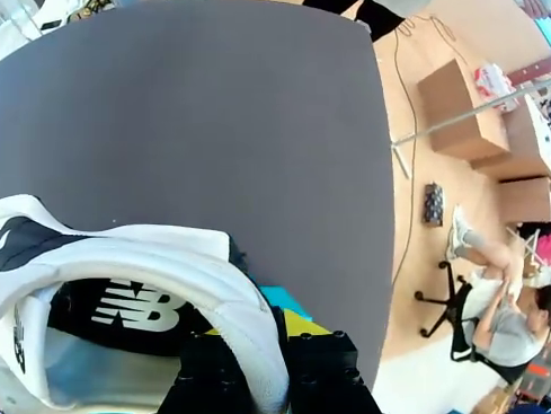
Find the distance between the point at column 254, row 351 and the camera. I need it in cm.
6.6

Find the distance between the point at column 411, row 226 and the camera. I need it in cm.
133.2

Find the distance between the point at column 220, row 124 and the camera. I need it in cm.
38.4

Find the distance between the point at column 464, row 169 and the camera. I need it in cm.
152.0

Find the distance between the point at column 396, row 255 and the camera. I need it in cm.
128.9

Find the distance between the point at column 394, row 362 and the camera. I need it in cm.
124.5

